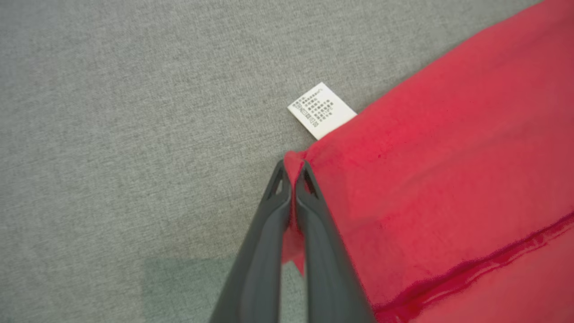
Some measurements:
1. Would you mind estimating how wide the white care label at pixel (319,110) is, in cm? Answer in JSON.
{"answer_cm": 2.7}
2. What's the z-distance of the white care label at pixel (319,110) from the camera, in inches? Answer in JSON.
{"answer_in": 5.1}
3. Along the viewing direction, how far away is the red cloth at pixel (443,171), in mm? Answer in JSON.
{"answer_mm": 133}
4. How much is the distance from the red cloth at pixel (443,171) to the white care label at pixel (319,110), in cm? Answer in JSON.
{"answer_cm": 8.5}
